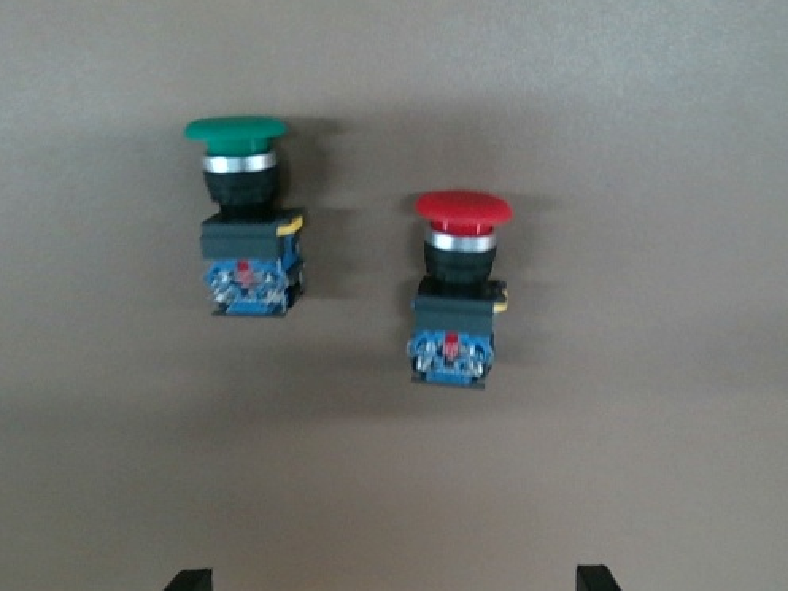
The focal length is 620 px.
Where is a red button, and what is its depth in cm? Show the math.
Position in the image: (458, 212)
Edges: (418, 213), (510, 213)
Size in pixels = 510 − 418 = 92 px
Physical size ≈ 3.6 cm
Distance = focal length × physical size ÷ size in pixels = 620 × 3.6 ÷ 92 = 24.3 cm
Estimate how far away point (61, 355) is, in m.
0.31
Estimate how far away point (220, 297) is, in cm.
25.7
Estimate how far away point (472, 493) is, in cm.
31.8
